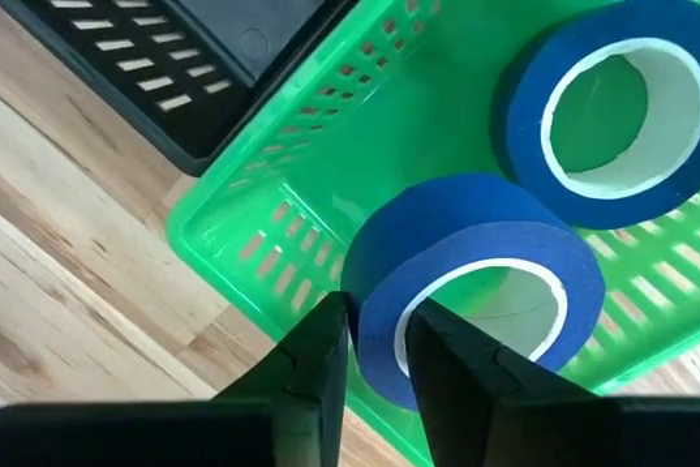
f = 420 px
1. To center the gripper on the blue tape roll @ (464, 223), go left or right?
right
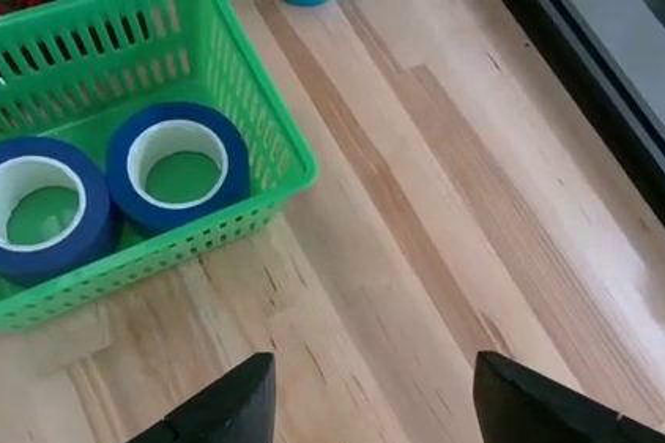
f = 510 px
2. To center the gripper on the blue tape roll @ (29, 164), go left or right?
left
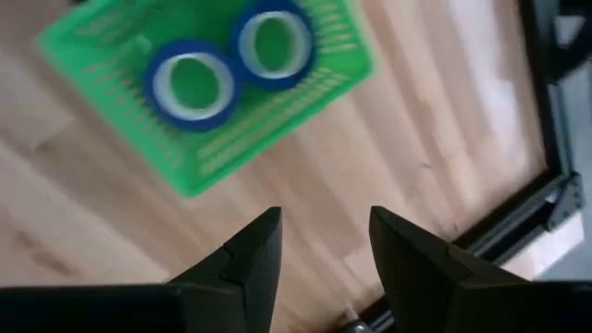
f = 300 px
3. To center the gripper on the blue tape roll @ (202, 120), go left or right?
left
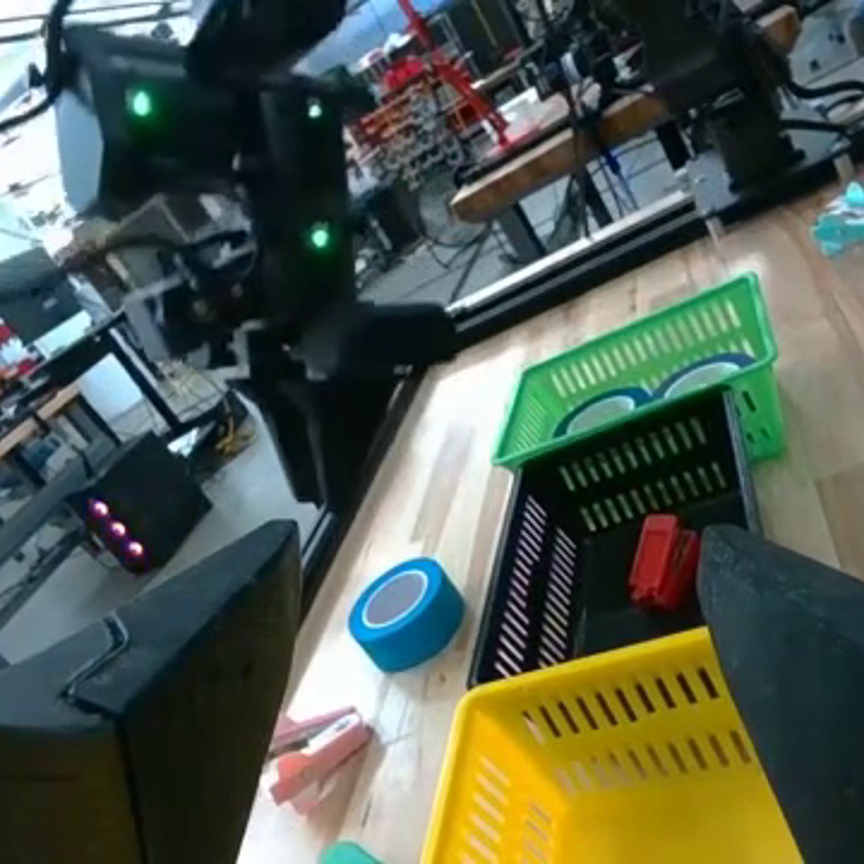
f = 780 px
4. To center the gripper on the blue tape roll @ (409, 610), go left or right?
left
